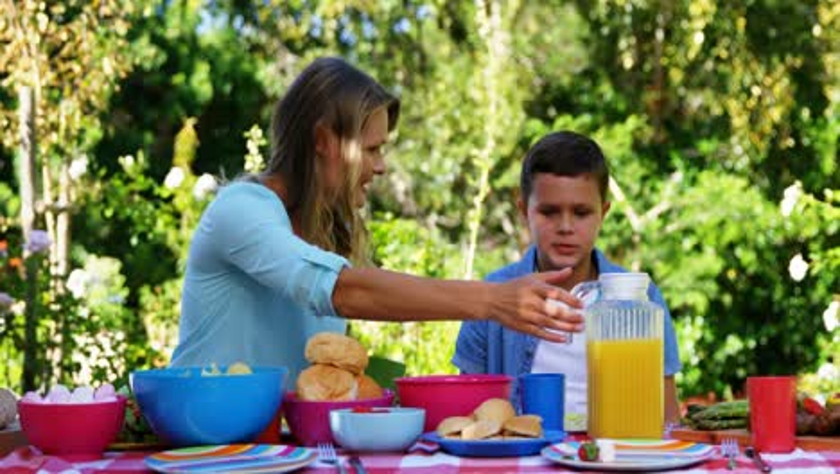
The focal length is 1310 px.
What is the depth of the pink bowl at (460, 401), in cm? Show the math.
Endpoints: (397, 401), (510, 393)
Real size ~ 16.8 cm
Apparent size = sqrt((510 - 397)**2 + (401 - 393)**2) = 113 px
Distance = focal length * real size / apparent size = 1310 * 16.8 / 113 = 194.8 cm
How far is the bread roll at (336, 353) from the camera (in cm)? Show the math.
Endpoints: (305, 345), (369, 359)
Real size ~ 9.5 cm
Apparent size = sqrt((369 - 305)**2 + (359 - 345)**2) = 66 px
Distance = focal length * real size / apparent size = 1310 * 9.5 / 66 = 188.6 cm
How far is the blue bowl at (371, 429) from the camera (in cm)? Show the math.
Endpoints: (330, 430), (424, 428)
Real size ~ 12.4 cm
Apparent size = sqrt((424 - 330)**2 + (430 - 428)**2) = 94 px
Distance = focal length * real size / apparent size = 1310 * 12.4 / 94 = 172.8 cm
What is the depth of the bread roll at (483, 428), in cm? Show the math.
Endpoints: (460, 431), (501, 427)
Real size ~ 5.5 cm
Apparent size = sqrt((501 - 460)**2 + (431 - 427)**2) = 41 px
Distance = focal length * real size / apparent size = 1310 * 5.5 / 41 = 175.7 cm
